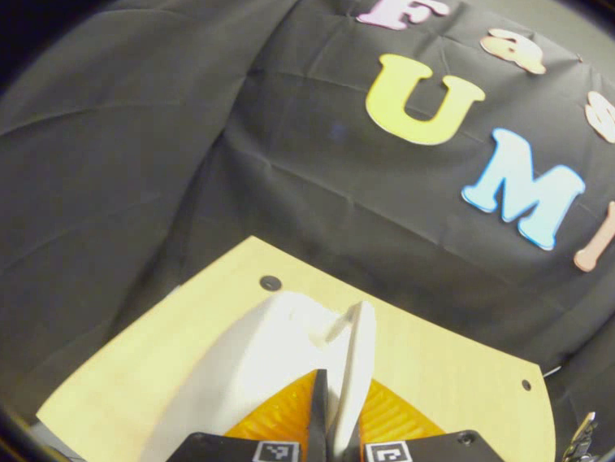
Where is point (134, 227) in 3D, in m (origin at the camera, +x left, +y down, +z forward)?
(0.757, -0.038, 0.955)

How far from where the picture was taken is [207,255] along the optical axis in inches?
50.14

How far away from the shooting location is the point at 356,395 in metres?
0.085

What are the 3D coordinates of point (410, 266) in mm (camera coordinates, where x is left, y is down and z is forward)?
(-379, 145, 895)

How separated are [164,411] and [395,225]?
0.893m

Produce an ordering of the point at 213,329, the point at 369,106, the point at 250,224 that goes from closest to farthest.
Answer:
the point at 213,329, the point at 369,106, the point at 250,224

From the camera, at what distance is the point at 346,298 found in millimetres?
827

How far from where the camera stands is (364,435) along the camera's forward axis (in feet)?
0.224

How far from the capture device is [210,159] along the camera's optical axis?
1134 mm

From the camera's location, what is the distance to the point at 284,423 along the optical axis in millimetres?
81

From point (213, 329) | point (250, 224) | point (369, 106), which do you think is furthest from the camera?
point (250, 224)

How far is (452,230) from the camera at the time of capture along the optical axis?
0.804 metres

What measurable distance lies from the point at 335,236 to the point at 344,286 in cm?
21.8

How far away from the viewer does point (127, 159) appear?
741 millimetres

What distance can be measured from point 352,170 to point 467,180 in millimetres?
404

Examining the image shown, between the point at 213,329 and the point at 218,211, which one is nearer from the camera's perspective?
the point at 213,329

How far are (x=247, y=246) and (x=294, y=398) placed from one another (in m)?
0.866

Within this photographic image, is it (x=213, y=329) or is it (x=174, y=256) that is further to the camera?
(x=174, y=256)

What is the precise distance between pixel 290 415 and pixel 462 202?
34.97 inches

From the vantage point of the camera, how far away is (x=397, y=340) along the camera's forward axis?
0.668m

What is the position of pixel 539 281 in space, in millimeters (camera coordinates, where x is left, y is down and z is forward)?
(-891, 200, 691)

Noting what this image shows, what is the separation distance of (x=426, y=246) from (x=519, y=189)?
42.2 cm

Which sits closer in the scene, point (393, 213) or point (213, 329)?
point (213, 329)
